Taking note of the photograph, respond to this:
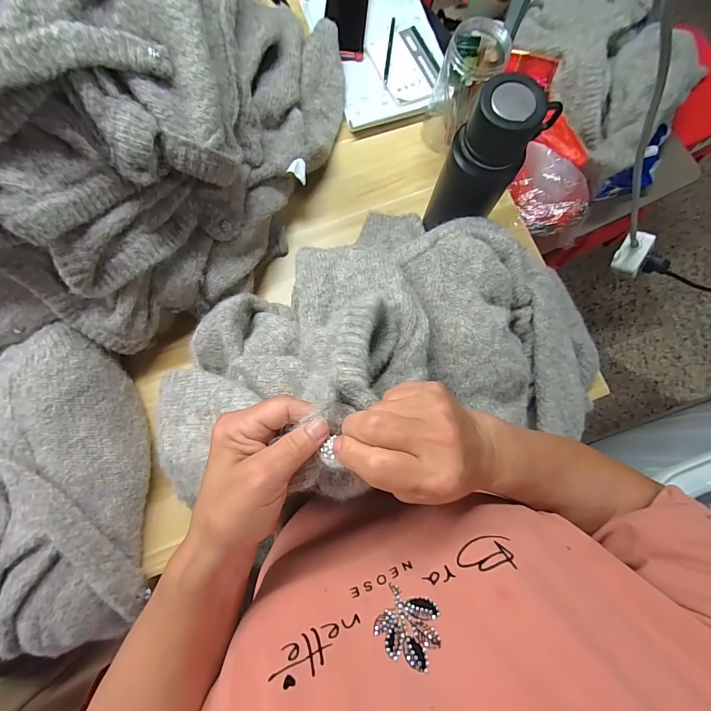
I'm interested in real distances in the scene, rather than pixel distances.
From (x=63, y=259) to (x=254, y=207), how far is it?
235 mm

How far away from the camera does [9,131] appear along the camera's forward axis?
0.327m

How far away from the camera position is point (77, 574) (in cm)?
42.5

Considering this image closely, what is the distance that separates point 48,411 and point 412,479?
46.5 centimetres

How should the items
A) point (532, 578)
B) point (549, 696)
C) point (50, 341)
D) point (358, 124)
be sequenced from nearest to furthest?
1. point (549, 696)
2. point (532, 578)
3. point (50, 341)
4. point (358, 124)

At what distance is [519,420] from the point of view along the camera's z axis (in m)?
0.412

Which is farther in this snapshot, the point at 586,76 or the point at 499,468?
the point at 586,76

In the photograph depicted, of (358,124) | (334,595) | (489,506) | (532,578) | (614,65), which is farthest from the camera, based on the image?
(614,65)

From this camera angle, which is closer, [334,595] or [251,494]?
[251,494]

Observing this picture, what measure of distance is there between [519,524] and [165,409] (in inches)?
14.81

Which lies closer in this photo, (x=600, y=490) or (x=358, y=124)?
(x=600, y=490)

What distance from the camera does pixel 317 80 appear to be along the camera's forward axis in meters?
0.585

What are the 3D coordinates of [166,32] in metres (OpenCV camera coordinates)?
(-0.202, -0.345, 0.386)

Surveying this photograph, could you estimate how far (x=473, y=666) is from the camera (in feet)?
0.569

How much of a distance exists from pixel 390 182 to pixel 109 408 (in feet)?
1.788

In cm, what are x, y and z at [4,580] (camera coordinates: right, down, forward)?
(-42.0, 27.0, 40.9)

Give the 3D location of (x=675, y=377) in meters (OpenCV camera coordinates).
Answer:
(1.120, 0.078, 1.260)

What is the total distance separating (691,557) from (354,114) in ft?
2.326

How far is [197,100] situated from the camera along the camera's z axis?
39.0 cm

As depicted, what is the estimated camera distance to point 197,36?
38.8 cm

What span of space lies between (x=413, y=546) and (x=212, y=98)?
1.579 feet

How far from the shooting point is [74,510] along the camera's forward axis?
0.421 metres

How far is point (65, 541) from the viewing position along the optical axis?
41.3 cm
